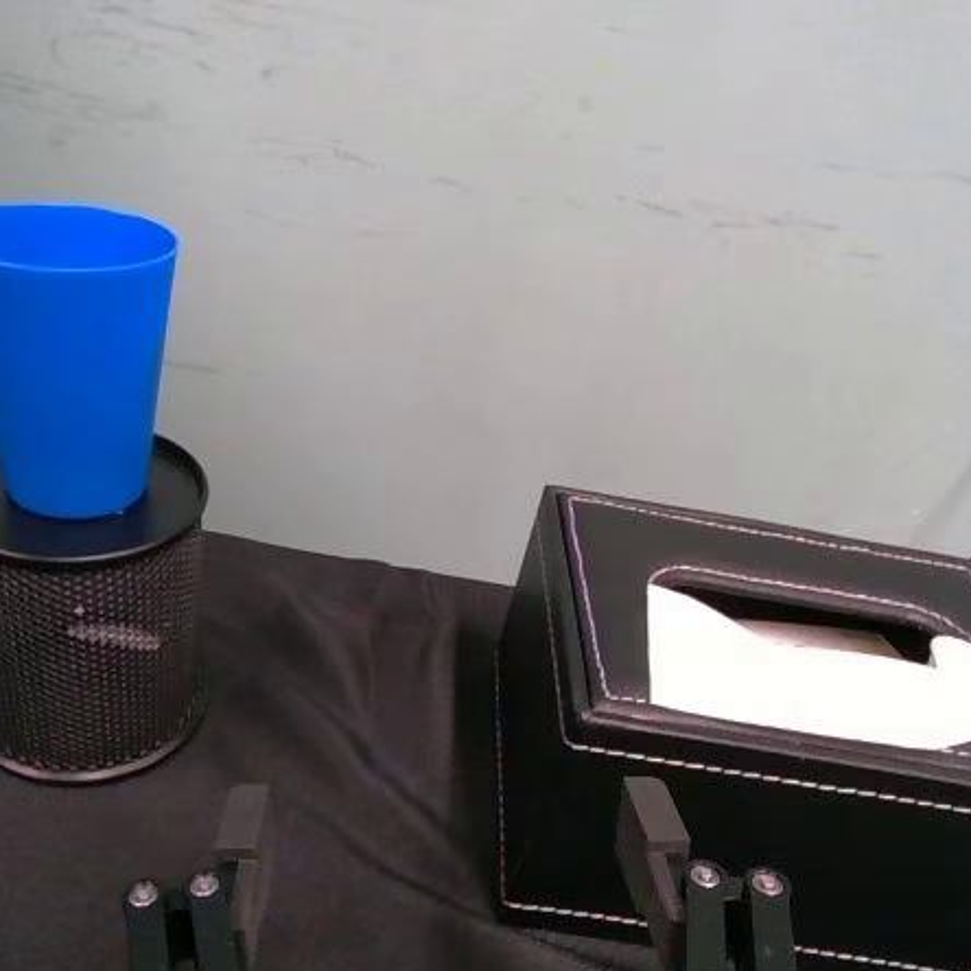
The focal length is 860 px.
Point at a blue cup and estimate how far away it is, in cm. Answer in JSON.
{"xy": [62, 285], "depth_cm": 21.7}
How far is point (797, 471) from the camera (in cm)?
73.1
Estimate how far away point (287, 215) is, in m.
0.637
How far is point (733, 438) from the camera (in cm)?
71.7
